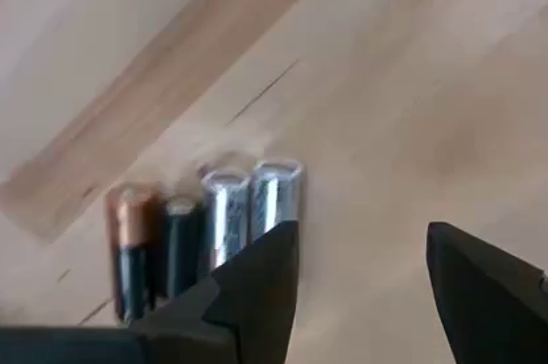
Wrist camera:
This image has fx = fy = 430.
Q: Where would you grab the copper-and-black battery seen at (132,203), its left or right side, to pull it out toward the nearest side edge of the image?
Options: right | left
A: left
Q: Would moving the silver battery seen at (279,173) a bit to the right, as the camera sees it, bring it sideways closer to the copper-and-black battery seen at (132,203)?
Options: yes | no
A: no
